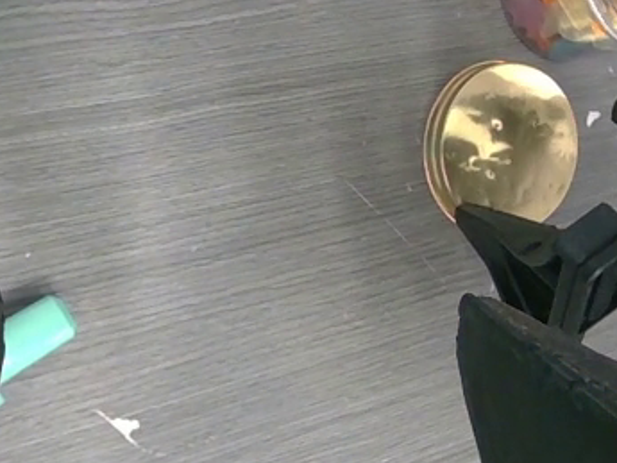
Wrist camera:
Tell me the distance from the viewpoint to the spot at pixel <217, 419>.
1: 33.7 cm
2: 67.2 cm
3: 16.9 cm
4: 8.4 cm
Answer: 1
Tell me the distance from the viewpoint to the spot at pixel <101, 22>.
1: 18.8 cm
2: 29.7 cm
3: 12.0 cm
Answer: 2
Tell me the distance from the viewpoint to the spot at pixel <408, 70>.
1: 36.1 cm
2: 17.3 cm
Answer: 1
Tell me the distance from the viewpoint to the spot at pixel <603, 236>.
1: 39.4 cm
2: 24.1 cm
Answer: 2
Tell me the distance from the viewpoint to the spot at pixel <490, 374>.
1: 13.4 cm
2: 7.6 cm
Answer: 1
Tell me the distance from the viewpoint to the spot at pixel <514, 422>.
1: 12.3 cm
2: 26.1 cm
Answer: 1
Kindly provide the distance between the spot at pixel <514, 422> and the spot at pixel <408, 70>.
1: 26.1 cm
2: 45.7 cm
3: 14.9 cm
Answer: 1
